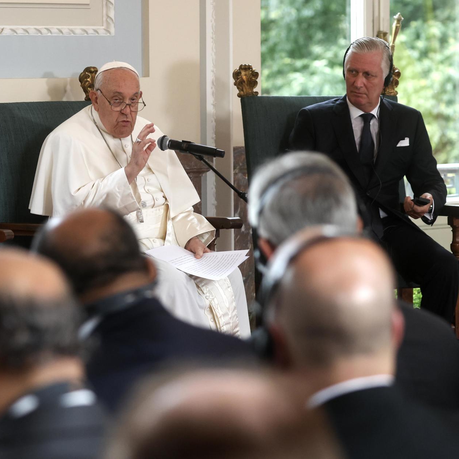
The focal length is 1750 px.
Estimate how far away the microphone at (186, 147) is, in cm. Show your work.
Edge pixels: (156, 141), (224, 151)
Real size parallel to the image plane: about 31.7 cm
Apparent size = sqrt((224 - 156)^2 + (151 - 141)^2) = 69 px
Depth = focal length * real size / apparent size = 1750 * 31.7 / 69 = 804.0 cm
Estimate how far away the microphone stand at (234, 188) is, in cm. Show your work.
Edge pixels: (195, 154), (247, 200)
Real size parallel to the image plane: about 33.8 cm
Apparent size = sqrt((247 - 195)^2 + (200 - 154)^2) = 69 px
Depth = focal length * real size / apparent size = 1750 * 33.8 / 69 = 857.2 cm
